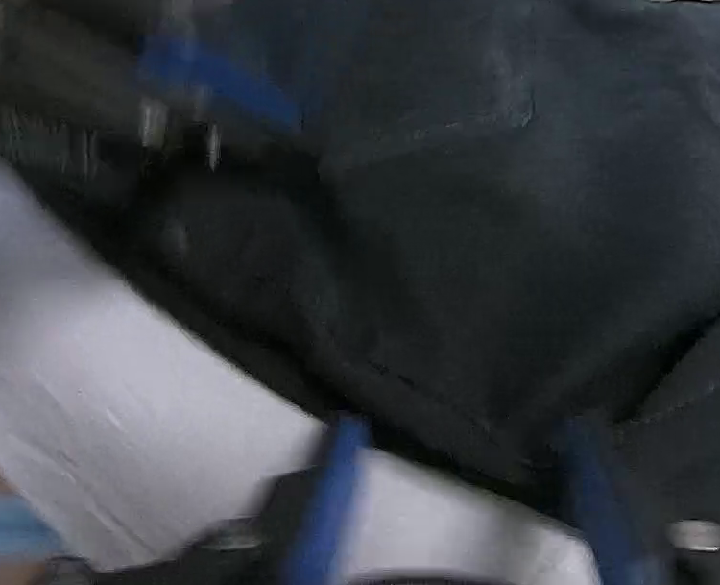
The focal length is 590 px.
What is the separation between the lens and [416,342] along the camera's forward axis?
181 mm

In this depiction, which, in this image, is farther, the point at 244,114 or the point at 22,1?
the point at 244,114

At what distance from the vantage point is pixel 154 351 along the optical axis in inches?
7.68

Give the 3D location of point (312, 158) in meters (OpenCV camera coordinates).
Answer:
(-0.017, -0.045, 0.199)

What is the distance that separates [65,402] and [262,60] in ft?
0.470

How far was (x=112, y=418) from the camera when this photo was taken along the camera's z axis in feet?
0.607

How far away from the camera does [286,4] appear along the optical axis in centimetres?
22.8

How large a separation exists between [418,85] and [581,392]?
0.420 feet

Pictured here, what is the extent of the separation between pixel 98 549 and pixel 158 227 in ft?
0.365

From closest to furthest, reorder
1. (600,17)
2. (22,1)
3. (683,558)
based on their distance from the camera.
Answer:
(683,558) < (22,1) < (600,17)

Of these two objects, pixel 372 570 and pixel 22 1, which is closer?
pixel 22 1

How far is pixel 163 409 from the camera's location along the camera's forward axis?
7.36 inches

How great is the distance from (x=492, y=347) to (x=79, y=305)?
146 millimetres

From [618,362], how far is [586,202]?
0.189 ft

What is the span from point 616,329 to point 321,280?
94mm

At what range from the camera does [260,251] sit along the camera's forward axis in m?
0.195

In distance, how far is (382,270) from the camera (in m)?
0.189

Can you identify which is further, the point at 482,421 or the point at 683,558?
the point at 482,421

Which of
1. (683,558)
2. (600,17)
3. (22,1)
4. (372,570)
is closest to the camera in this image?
(683,558)

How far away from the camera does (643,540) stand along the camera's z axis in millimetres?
78

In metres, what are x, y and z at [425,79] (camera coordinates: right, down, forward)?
(0.024, -0.082, 0.217)

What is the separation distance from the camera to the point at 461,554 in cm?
17.0

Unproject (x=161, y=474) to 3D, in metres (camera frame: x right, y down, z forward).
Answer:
(-0.066, 0.058, 0.178)
